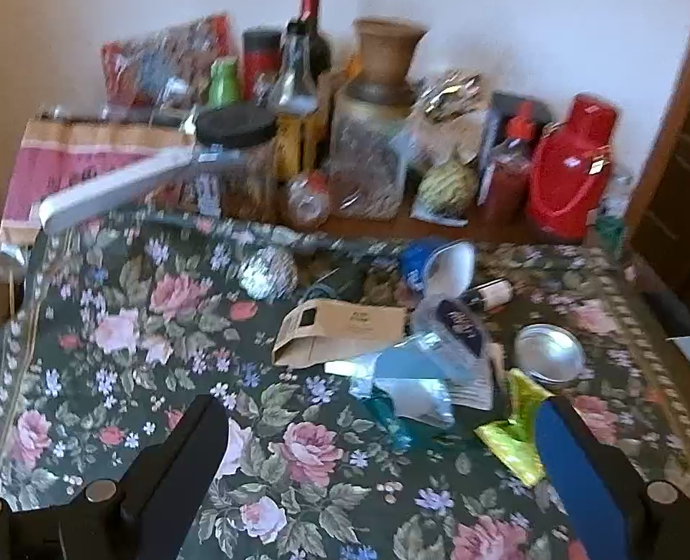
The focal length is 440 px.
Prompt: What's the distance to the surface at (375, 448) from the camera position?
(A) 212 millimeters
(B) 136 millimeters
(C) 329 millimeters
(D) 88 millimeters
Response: (C) 329 millimeters

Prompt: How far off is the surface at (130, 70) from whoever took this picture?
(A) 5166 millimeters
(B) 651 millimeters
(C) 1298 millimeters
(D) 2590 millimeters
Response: (B) 651 millimeters

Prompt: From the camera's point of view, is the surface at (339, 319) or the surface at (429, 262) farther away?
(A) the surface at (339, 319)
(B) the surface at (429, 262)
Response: (B) the surface at (429, 262)

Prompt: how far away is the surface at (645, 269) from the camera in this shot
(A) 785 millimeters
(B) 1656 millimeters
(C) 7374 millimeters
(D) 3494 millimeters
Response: (B) 1656 millimeters

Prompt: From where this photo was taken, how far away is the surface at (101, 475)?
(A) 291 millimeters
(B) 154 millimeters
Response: (A) 291 millimeters

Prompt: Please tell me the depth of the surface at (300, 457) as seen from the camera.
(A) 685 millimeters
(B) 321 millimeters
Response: (B) 321 millimeters

